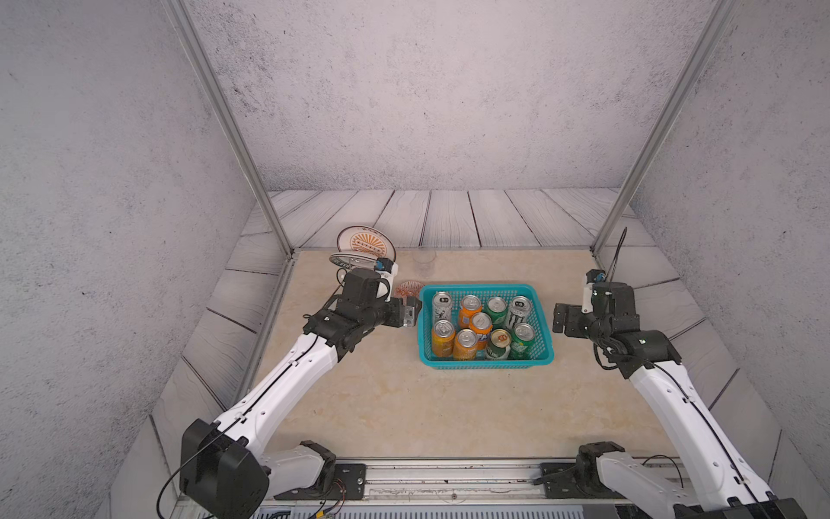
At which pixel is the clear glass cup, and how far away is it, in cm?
(426, 257), 112.6 cm
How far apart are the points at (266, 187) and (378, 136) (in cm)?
41.3
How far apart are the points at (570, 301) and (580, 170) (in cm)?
42.0
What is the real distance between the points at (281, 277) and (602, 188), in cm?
116.7
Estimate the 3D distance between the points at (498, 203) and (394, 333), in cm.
55.7
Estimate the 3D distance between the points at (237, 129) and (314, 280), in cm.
51.1
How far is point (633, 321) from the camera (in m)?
0.56
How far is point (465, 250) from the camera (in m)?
1.25
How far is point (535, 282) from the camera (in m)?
1.14
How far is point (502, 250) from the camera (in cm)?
124.6
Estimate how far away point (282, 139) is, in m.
0.95
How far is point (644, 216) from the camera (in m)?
1.01
